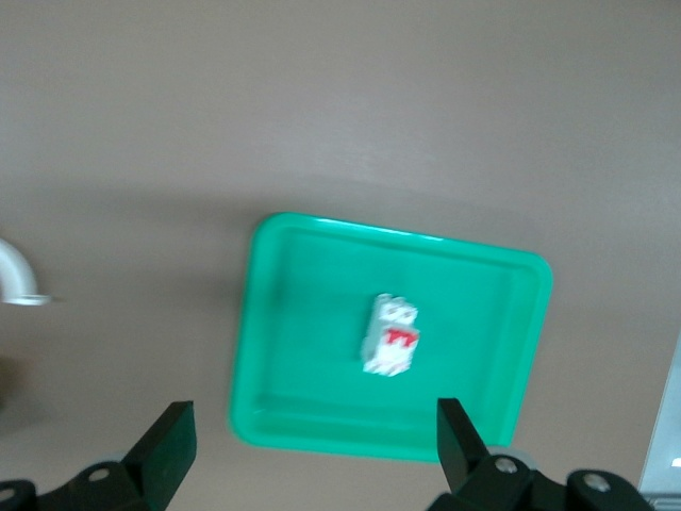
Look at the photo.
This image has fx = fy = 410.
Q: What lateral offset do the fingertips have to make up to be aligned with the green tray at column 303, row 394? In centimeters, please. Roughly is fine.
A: I'd say 3 cm left.
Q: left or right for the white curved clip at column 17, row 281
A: The answer is left.
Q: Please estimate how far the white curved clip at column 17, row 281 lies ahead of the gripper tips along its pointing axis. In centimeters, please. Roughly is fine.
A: Approx. 25 cm.
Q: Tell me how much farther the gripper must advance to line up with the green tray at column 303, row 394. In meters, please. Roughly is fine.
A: Roughly 0.30 m ahead of the tips.
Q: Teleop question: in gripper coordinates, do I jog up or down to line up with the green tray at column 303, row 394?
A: The gripper should go down.
